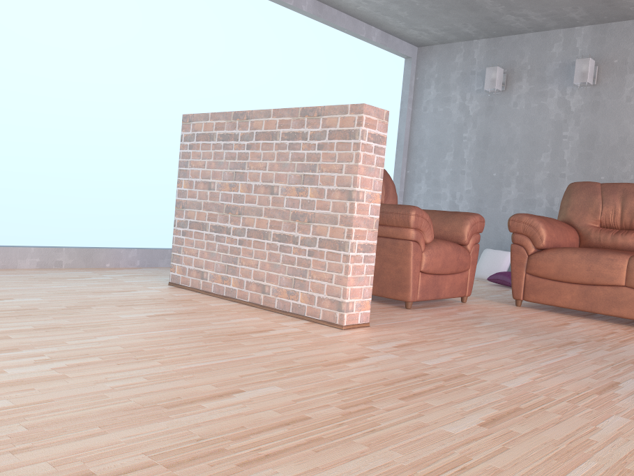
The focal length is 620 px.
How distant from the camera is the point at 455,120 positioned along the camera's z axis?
6.65 m

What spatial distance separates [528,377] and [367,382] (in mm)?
674

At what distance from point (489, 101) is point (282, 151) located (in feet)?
12.7

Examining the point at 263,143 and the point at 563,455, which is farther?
the point at 263,143

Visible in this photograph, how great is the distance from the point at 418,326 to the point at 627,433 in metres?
1.48

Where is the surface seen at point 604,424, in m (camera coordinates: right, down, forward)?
(0.84, 0.55, 1.82)

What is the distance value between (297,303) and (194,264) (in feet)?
2.84

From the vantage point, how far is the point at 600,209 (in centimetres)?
464

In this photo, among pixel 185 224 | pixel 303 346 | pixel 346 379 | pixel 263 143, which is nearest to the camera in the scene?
pixel 346 379

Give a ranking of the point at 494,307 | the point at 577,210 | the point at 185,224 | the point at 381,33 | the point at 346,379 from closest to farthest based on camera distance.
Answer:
the point at 346,379
the point at 185,224
the point at 494,307
the point at 577,210
the point at 381,33

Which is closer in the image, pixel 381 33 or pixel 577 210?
pixel 577 210

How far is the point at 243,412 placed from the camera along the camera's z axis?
1.63 metres

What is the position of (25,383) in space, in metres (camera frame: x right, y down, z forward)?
(-0.81, 0.40, 1.70)

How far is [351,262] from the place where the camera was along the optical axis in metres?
2.90

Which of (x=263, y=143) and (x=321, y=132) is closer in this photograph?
(x=321, y=132)

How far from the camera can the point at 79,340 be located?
88.3 inches

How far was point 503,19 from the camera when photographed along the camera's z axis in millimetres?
5806

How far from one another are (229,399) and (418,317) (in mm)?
1911

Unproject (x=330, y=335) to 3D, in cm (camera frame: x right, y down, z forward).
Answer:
(6, 43, 275)

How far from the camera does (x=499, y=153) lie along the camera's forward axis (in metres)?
6.30

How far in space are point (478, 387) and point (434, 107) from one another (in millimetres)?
5153

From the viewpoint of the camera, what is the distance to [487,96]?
21.0ft

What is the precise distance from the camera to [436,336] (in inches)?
117
